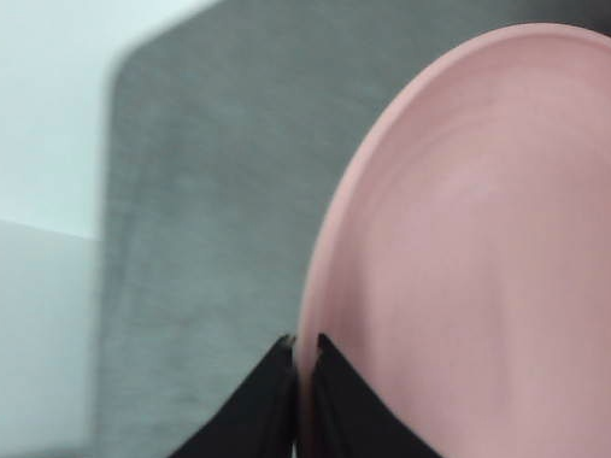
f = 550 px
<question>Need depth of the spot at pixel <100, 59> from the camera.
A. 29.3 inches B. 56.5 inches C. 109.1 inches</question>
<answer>A</answer>
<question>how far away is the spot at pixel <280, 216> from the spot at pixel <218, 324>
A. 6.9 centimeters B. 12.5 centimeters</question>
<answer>B</answer>
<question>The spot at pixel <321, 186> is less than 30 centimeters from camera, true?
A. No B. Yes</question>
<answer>A</answer>
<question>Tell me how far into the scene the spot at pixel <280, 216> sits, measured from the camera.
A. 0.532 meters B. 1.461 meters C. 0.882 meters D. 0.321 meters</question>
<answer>A</answer>
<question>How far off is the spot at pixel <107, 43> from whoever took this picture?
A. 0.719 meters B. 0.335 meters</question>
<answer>A</answer>
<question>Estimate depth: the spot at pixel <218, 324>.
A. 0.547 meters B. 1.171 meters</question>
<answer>A</answer>
